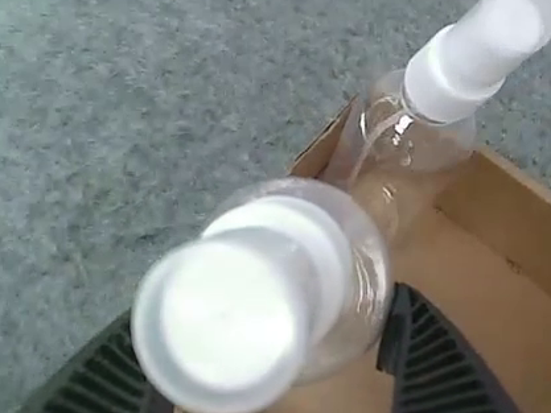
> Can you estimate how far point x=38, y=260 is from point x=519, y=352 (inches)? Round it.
8 in
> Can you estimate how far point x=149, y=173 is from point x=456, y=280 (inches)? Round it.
6 in
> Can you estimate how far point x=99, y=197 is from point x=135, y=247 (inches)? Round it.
1 in
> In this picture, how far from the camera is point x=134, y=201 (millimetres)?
270 mm
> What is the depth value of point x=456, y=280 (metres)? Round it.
0.28 m
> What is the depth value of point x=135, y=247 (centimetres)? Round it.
26 cm
